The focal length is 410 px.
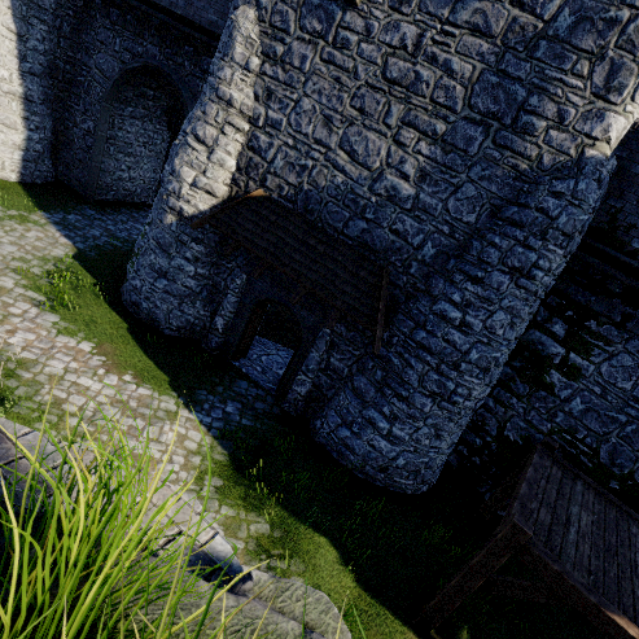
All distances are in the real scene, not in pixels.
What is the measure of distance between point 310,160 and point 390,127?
2.21 meters

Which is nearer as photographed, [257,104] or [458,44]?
[458,44]

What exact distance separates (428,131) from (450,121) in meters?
0.50

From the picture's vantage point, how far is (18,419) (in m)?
8.49

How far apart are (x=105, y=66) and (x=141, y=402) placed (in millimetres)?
15051

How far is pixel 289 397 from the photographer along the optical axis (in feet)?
41.0

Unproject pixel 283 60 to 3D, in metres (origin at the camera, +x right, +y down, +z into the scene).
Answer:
(-0.91, -6.52, 10.73)

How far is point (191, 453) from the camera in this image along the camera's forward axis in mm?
9685

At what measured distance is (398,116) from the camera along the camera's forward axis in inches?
384

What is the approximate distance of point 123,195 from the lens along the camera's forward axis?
21096 millimetres

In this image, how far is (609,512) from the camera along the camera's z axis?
8.56m

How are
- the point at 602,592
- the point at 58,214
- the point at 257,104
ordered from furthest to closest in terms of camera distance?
the point at 58,214 > the point at 257,104 > the point at 602,592

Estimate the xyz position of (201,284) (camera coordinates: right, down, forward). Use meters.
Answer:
(-3.69, -1.08, 13.12)

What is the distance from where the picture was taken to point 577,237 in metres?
8.80

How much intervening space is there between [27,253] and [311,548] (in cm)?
1284

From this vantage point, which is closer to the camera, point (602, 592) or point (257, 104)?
point (602, 592)

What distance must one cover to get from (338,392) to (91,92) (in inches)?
665

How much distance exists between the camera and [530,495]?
25.3ft

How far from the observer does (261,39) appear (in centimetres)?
1089

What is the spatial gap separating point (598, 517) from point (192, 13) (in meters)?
18.9

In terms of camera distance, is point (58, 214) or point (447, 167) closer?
point (447, 167)

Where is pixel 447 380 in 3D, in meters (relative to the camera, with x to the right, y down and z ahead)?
(3.03, 1.44, 9.67)

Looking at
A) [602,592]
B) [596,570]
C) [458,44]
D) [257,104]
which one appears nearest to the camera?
[602,592]
